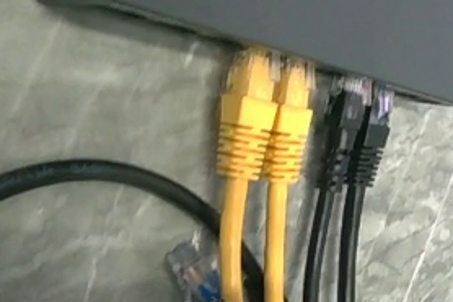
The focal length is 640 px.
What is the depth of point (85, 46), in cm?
14.7
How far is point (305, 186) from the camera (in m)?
0.218
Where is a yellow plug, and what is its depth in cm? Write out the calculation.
Location: (246, 105)
Endpoints: (220, 112), (275, 115)
Size in pixels = √((275 − 220)² + (115 − 112)²) = 55 px
Actual size ≈ 1.5 cm
Distance = focal length × actual size ÷ size in pixels = 640 × 1.5 ÷ 55 = 17.5 cm
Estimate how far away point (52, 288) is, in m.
0.154
